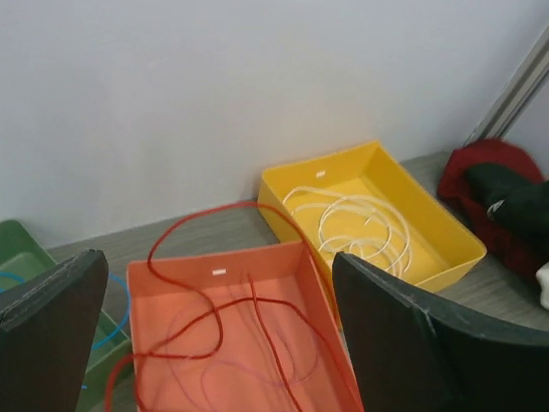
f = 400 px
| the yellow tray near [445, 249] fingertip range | 42.1 centimeters. |
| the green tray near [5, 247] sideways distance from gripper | Left: 23.4 centimeters. |
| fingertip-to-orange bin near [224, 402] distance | 26.1 centimeters. |
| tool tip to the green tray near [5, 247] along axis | 16.0 centimeters. |
